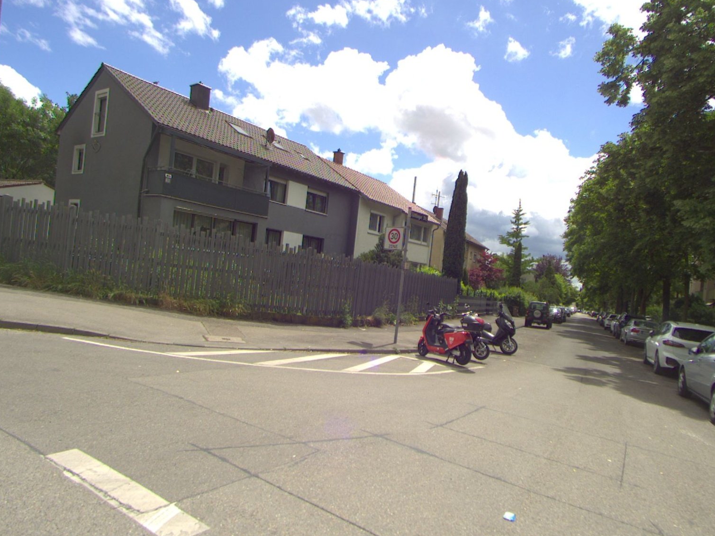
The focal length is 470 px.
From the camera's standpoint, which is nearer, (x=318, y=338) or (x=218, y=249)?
(x=318, y=338)

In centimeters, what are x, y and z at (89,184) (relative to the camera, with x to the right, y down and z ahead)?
(-1268, -379, 2315)

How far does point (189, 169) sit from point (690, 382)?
814 inches

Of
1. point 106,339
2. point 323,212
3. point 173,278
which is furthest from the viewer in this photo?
point 323,212

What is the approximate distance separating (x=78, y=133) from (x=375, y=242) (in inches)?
677

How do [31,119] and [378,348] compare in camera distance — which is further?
[31,119]

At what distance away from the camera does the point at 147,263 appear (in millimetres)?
11429

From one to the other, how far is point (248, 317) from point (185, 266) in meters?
1.91

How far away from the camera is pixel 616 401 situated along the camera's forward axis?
8.00 m

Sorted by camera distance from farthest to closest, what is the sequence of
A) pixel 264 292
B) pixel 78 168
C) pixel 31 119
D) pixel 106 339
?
1. pixel 31 119
2. pixel 78 168
3. pixel 264 292
4. pixel 106 339

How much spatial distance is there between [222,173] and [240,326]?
16269mm

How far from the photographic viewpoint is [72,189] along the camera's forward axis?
79.7 feet

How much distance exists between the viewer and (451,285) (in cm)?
2374

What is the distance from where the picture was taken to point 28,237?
11512 millimetres

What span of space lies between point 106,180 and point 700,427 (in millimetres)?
23422

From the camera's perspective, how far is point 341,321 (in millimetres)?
13656

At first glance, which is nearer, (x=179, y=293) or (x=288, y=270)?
(x=179, y=293)

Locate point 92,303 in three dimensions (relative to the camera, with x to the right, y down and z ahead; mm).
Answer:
(-5534, 731, 10113)

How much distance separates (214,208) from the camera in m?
20.9

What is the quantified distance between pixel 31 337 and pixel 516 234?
59.2 metres

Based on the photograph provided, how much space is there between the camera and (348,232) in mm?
29871

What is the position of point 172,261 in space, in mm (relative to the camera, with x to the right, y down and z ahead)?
(-4416, -137, 11522)

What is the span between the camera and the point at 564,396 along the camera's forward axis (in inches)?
312
